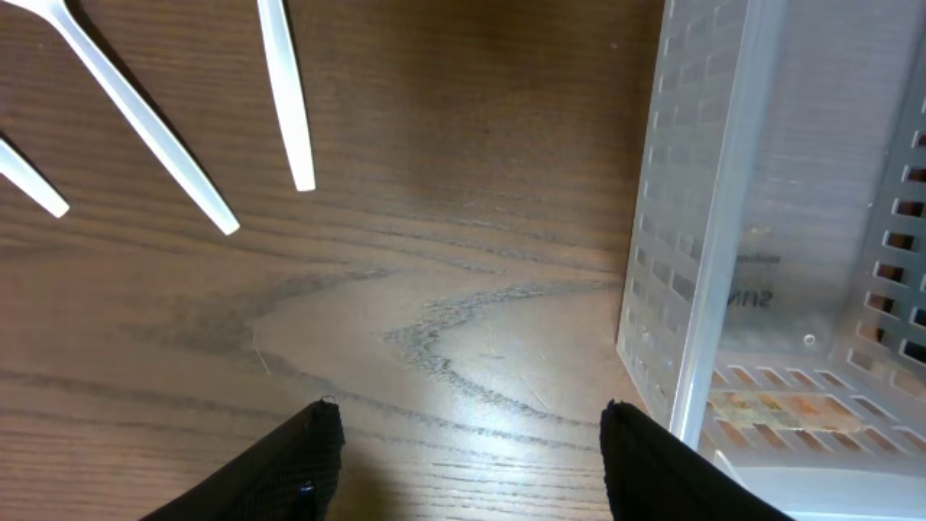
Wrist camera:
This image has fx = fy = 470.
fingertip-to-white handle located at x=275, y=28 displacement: 75 mm to the left, then 74 mm up, then 134 mm forward
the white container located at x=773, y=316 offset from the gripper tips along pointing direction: 112 mm
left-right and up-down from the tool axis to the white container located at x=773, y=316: 142 mm to the right, then 45 mm down
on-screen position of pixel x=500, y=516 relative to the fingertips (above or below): below
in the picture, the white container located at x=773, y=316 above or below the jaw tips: above
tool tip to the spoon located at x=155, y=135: 182 mm
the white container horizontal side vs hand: right
